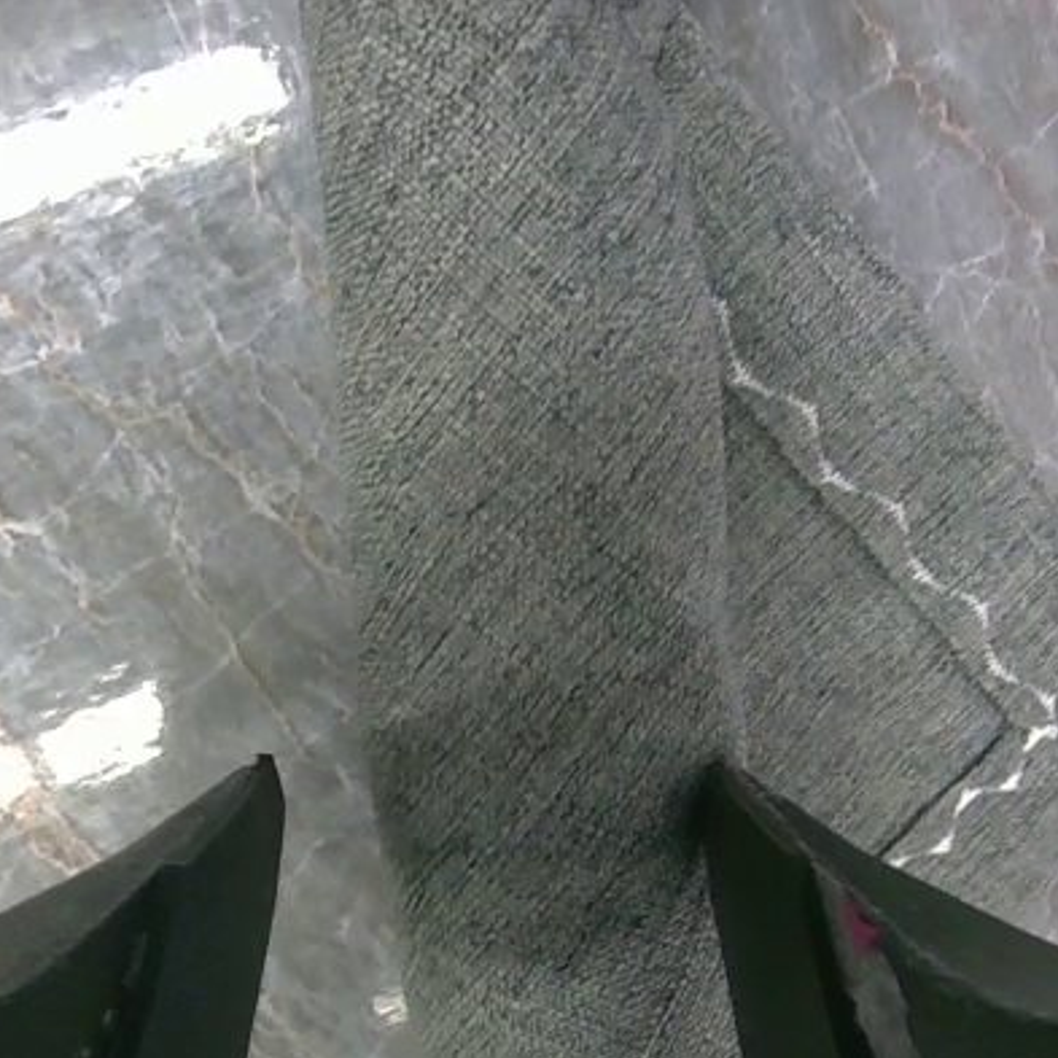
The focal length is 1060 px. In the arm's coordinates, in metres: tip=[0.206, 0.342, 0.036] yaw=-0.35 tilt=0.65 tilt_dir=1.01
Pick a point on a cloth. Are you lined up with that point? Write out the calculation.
Cloth: at (690, 515)
Where the gripper would land, going straight down: (490, 793)
Offset right in the picture: about 0.025 m
Offset up in the picture: about 0.040 m
Picture right, in the arm's axes = (cos(yaw), sin(yaw)) = (cos(-0.35), sin(-0.35)) = (0.939, -0.343)
Picture up, in the arm's axes = (-sin(yaw), cos(yaw)) = (0.343, 0.939)
Move = offset right * picture right + offset up * picture up = 0.025 * (0.939, -0.343) + 0.040 * (0.343, 0.939) = (0.037, 0.029) m
New position = tip + move = (0.206, 0.342) + (0.037, 0.029) = (0.243, 0.371) m
Length of the move = sqrt(0.037^2 + 0.029^2) = 0.047 m
Lined up (within 0.02 m)? 0.047 >= 0.02, so no
